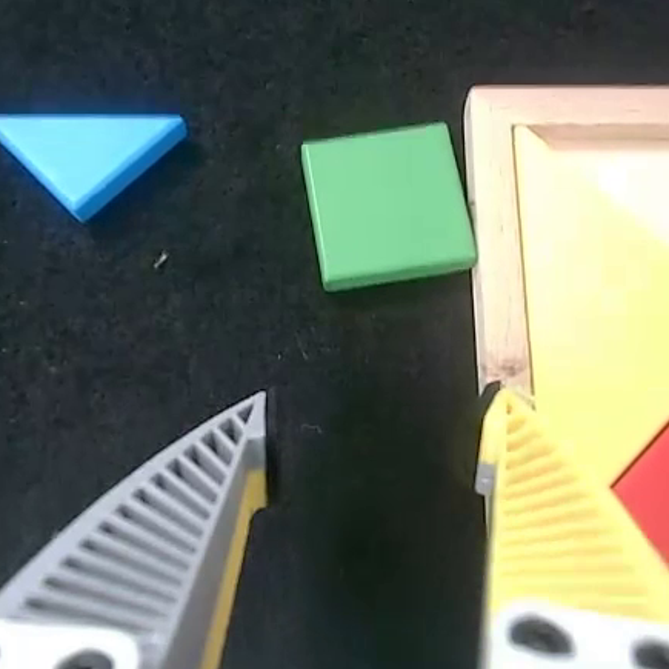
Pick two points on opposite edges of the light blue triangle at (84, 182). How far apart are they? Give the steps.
Real size ≈ 2.6 cm
Edges: (84, 114), (84, 220)
Size in pixels = 220 - 114 = 106 px
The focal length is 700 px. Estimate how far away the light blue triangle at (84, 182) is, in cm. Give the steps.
Depth = focal length * real size / size in pixels = 700 * 2.6 / 106 = 17.2 cm
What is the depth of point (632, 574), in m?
0.082
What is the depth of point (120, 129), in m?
0.165
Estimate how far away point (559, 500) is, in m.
0.097
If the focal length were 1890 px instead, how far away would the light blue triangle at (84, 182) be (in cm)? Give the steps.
Depth = focal length * real size / size in pixels = 1890 * 2.6 / 106 = 46.4 cm
